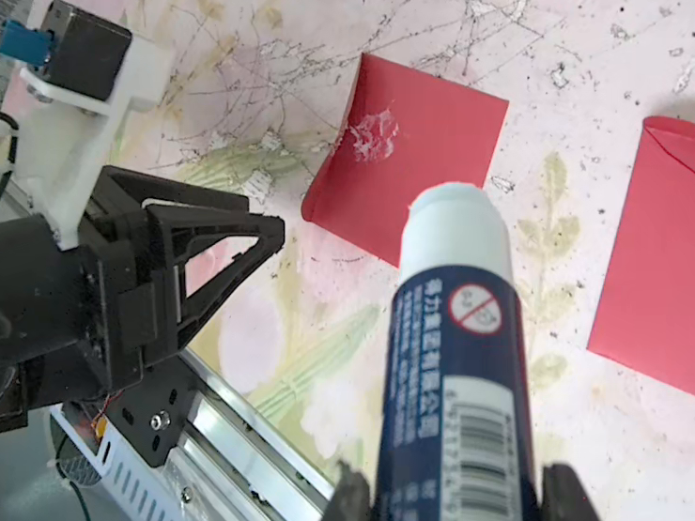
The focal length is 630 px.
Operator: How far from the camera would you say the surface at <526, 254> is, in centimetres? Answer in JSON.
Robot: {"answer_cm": 33.6}
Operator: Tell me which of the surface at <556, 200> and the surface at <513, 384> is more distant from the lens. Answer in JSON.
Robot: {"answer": "surface at <556, 200>"}
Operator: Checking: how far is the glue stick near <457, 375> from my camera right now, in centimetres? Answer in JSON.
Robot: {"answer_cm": 9.9}
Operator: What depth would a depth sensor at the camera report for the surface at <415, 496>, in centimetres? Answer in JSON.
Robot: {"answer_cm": 9.0}
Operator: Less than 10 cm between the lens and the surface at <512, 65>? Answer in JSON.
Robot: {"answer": false}
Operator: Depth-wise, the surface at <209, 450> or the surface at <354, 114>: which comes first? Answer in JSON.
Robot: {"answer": "surface at <354, 114>"}
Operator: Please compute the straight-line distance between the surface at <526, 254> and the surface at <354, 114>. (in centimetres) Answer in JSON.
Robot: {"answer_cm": 14.2}
